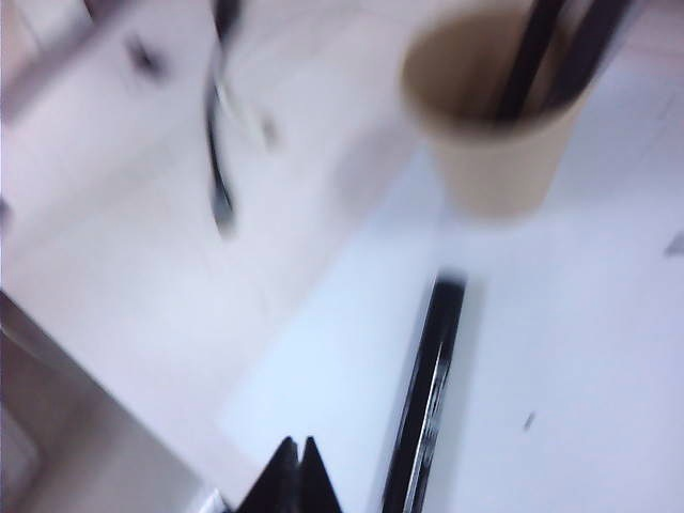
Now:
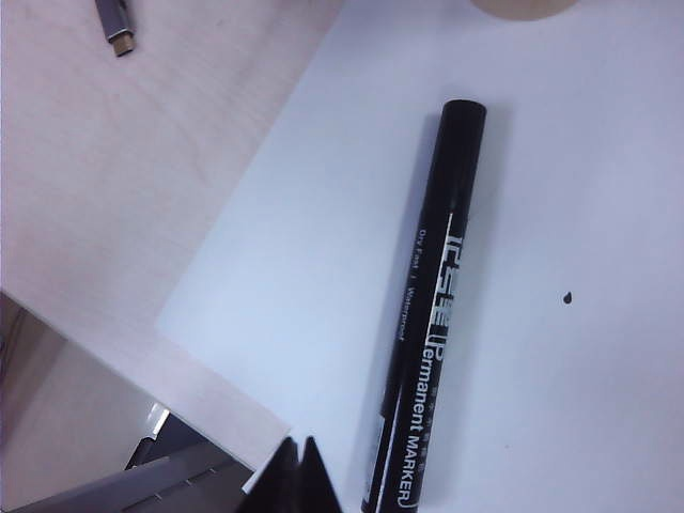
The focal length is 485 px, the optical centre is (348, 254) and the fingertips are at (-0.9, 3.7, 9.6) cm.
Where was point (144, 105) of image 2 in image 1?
[234, 270]
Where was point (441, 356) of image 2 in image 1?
[429, 463]
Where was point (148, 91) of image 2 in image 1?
[237, 260]
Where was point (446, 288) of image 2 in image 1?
[434, 406]
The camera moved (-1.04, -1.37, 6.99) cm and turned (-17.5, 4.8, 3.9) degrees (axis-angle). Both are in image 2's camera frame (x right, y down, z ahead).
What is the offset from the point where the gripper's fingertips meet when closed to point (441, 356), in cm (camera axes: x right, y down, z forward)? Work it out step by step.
In image 1: (429, 463)
Lens distortion: small
With the camera's turn undone = (429, 463) rotated by (17.5, -4.8, -3.9) degrees = (391, 298)
Parallax in y = 298 - 356 = -58 px
Pixels from centre = 298 - 254 = 44 px
Depth = (focal length * move down - pixels from centre * move ahead) / parallax = (485 * (-1.37) - 44 * 6.99) / (-58) = (-664.45 - 307.56) / (-58) = -972.01 / (-58) = 16.8 cm
Right of the camera = (x - centre x) * depth / focal length = (441 - 348) * 16.8 / 485 = 3.2 cm
Down from the camera = (y - centre y) * depth / focal length = (356 - 254) * 16.8 / 485 = 3.5 cm
From the fingertips = (right, down, depth) - fingertips = (3.2, 3.5, 16.8) - (-0.9, 3.7, 9.6) = (4.1, -0.2, 7.2) cm
Is that point where the fingertips would close? no
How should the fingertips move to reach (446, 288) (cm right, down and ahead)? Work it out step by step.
In image 1: (434, 406)
Lens distortion: small
With the camera's turn undone = (434, 406) rotated by (17.5, -4.8, -3.9) degrees = (394, 248)
Parallax in x = 394 - 446 = -52 px
Pixels from centre = 394 - 348 = 46 px
Depth = (focal length * move right - pixels from centre * move ahead) / parallax = (485 * (-1.04) - 46 * 6.99) / (-52) = (-504.4 - 321.54) / (-52) = -825.94 / (-52) = 15.9 cm
Right of the camera = (x - centre x) * depth / focal length = (446 - 348) * 15.9 / 485 = 3.2 cm
Down from the camera = (y - centre y) * depth / focal length = (288 - 254) * 15.9 / 485 = 1.1 cm
From the fingertips = (right, down, depth) - fingertips = (3.2, 1.1, 15.9) - (-0.9, 3.7, 9.6) = (4.1, -2.6, 6.3) cm
Is that point where the fingertips would close? no
